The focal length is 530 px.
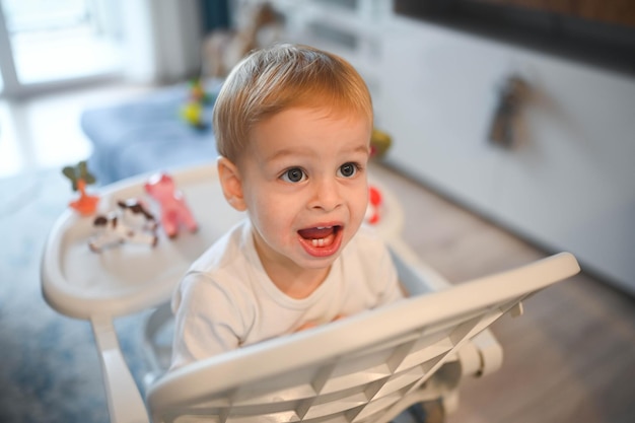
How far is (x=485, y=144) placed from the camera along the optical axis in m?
1.65

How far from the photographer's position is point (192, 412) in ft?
1.45

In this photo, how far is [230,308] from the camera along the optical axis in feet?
2.12

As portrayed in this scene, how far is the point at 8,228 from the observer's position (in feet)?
5.53

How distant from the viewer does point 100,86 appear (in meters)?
2.93

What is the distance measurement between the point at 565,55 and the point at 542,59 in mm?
61

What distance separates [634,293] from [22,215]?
6.05ft

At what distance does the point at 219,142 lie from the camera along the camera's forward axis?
24.8 inches

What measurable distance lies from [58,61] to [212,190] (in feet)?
7.71

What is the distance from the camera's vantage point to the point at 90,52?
3.08m

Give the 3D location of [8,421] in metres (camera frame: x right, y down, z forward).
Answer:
(-0.61, 0.42, 1.06)

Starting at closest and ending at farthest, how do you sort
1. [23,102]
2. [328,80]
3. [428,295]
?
[428,295], [328,80], [23,102]

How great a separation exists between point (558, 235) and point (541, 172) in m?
0.19

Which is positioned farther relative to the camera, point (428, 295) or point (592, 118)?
point (592, 118)

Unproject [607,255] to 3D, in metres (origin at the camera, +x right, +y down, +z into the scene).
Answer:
(0.76, 0.11, 1.41)

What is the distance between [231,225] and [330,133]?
508 millimetres

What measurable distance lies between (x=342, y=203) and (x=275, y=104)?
129 millimetres

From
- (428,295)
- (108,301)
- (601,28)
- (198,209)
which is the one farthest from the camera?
(601,28)

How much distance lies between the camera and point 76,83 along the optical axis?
2.90 meters

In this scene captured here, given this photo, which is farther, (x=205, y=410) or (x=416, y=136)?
(x=416, y=136)

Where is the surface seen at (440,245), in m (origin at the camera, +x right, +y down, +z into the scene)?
(0.38, 0.11, 1.64)

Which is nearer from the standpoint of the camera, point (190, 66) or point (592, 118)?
point (592, 118)

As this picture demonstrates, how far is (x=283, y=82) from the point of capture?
0.55m
